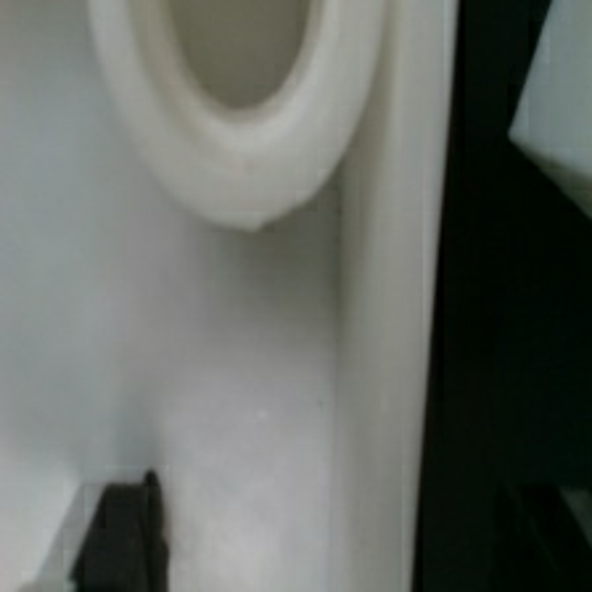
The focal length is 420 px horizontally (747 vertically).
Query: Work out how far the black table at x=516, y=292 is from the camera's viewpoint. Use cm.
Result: It's about 9.6 centimetres away.
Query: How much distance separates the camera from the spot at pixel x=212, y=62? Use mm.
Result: About 72 millimetres from the camera.
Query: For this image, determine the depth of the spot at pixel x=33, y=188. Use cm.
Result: The spot at pixel x=33, y=188 sits about 7.2 centimetres away.
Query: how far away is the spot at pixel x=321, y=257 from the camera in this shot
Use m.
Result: Estimated at 0.083 metres.
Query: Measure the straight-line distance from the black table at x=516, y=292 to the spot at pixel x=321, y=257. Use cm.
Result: About 4.7 centimetres, straight-line.
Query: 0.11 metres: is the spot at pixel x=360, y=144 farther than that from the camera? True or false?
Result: False
